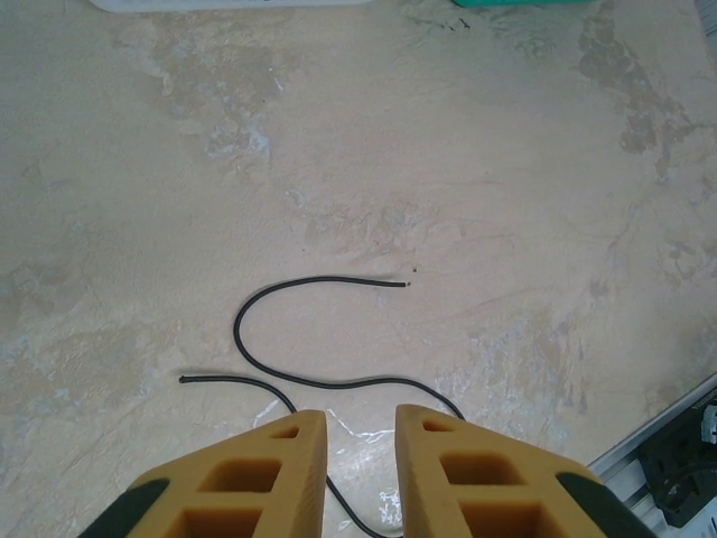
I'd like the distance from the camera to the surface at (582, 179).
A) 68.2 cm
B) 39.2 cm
B
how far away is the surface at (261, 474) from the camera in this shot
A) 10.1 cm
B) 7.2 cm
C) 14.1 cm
B
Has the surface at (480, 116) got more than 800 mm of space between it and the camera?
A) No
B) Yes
A
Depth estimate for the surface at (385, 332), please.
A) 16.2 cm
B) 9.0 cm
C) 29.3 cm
C
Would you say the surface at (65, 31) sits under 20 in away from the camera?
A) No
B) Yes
B
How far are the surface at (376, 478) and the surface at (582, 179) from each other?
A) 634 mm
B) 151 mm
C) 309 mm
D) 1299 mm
C
